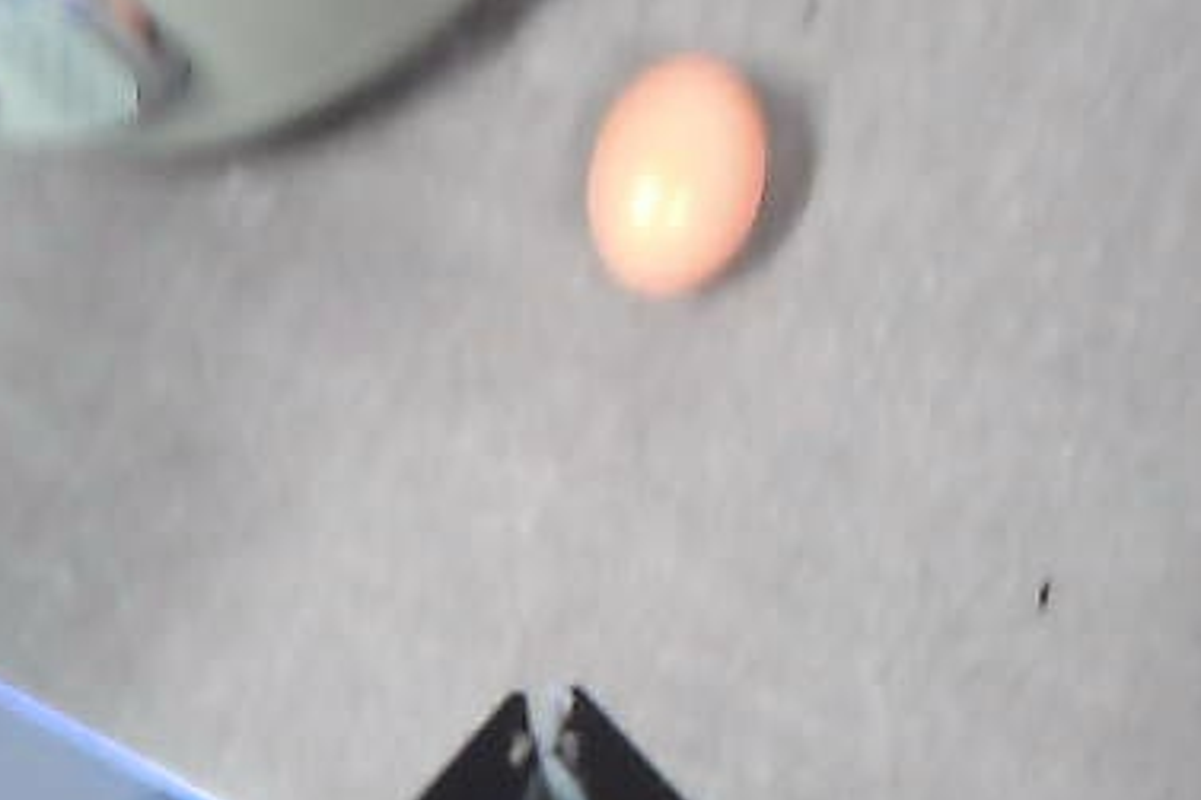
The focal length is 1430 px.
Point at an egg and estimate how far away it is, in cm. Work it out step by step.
Location: (683, 151)
Edge pixels: (676, 58), (676, 294)
Size in pixels = 294 - 58 = 236 px
Real size ≈ 5.7 cm
Distance = focal length · real size / size in pixels = 1430 · 5.7 / 236 = 34.5 cm
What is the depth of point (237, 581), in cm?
38.3
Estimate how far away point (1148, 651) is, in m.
0.319
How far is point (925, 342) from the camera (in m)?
0.350
